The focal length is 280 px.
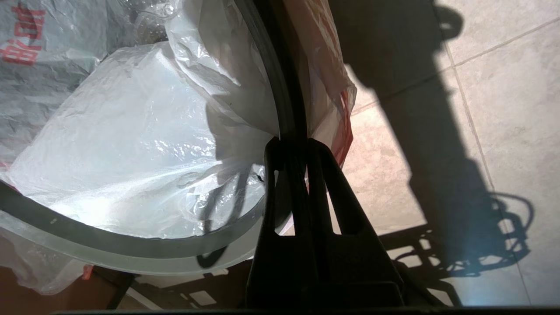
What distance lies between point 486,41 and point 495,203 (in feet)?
0.90

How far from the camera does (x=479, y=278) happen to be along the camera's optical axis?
583 mm

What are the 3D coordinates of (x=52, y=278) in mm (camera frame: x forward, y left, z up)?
(590, 477, -253)

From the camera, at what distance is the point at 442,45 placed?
0.34m

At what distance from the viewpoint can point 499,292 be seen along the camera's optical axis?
0.60m

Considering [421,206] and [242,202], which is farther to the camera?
[421,206]

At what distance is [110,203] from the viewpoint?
0.20 meters

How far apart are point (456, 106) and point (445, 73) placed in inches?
2.09

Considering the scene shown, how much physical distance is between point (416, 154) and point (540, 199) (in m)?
0.21

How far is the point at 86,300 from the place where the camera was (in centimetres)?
70.3

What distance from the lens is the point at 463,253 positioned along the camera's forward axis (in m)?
0.55

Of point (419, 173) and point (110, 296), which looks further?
point (110, 296)

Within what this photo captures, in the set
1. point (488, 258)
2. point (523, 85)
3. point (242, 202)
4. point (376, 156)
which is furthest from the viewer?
point (488, 258)

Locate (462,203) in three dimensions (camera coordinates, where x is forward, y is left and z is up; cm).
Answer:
(47.5, -31.0, -7.6)

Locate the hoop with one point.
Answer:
(280, 78)

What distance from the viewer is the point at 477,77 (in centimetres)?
35.4

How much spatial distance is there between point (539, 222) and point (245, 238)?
1.790 feet

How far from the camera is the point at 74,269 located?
588mm
